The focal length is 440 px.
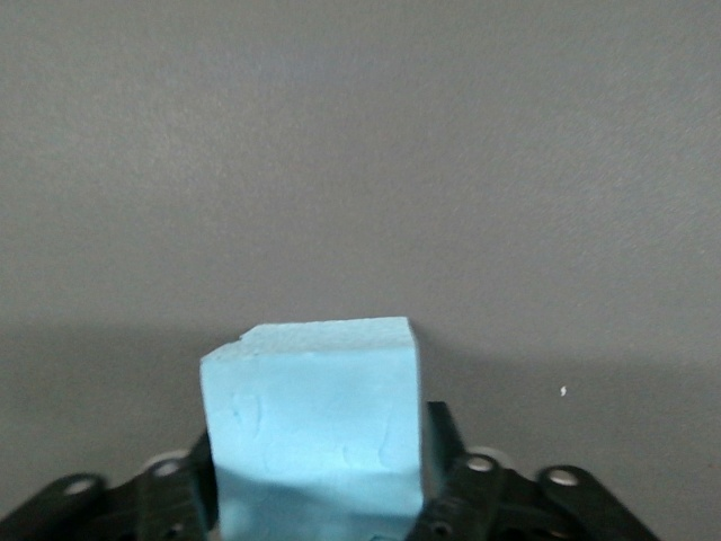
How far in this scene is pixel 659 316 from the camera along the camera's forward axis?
16.6 cm

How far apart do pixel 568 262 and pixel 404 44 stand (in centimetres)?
10.3

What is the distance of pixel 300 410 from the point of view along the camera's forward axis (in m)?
0.120

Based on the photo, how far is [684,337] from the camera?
16.6 cm

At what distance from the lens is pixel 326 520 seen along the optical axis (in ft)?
0.408

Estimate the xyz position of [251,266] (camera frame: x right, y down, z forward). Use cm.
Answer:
(-4.4, -0.3, 17.1)

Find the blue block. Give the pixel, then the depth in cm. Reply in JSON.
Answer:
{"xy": [314, 423], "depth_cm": 12.1}

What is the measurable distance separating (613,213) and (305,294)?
121 mm

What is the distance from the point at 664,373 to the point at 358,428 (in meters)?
0.126

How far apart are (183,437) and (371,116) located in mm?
148

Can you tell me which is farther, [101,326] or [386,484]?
[101,326]

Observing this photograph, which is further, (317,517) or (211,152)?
(211,152)

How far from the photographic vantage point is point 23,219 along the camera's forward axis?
17.4cm

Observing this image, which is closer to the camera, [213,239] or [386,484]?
[386,484]

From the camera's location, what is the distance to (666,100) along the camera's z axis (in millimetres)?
163

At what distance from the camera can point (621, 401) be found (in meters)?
0.167

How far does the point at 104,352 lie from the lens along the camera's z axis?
6.86 inches

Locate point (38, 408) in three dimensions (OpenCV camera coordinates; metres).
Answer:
(-0.132, 0.054, 0.176)
